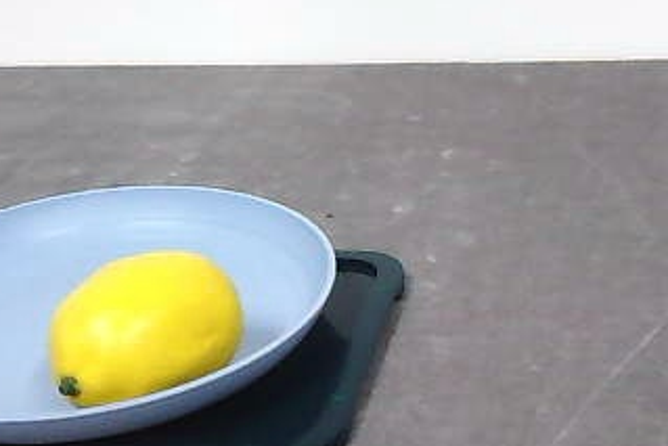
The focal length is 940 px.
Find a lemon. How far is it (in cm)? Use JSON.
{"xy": [153, 319], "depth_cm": 32.6}
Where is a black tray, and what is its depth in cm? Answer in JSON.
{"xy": [287, 424], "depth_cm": 34.8}
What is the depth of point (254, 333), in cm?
39.0
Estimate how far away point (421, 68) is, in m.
0.733
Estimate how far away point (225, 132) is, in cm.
63.1
